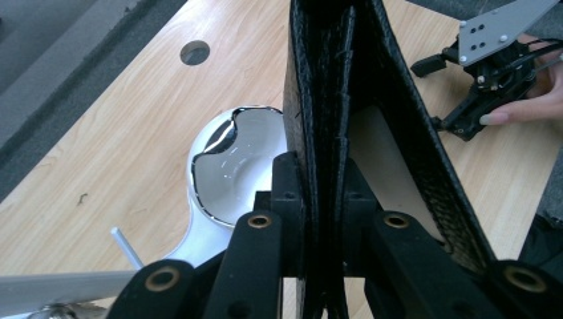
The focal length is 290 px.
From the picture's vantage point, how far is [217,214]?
11.80 inches

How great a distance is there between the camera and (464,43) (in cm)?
29.5

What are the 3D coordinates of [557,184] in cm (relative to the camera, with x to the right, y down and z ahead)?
(92.8, 8.4, 95.7)

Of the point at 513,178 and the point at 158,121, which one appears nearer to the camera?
the point at 513,178

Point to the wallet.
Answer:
(359, 99)

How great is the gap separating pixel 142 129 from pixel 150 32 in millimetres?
1067

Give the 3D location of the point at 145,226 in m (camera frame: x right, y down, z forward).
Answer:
(-0.175, 0.088, 0.371)

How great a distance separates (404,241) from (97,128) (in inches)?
18.82

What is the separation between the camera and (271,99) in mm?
419

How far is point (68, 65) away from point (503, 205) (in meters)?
1.565

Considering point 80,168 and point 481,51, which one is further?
point 80,168

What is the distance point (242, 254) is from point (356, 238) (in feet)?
0.114

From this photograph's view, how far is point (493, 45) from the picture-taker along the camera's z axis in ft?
0.896

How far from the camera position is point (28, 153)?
110.6 cm

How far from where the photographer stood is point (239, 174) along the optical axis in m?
0.365

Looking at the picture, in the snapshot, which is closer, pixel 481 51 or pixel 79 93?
pixel 481 51

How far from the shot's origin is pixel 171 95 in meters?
0.439

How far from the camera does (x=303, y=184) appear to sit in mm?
92

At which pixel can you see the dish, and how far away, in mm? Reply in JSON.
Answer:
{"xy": [233, 165], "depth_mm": 360}
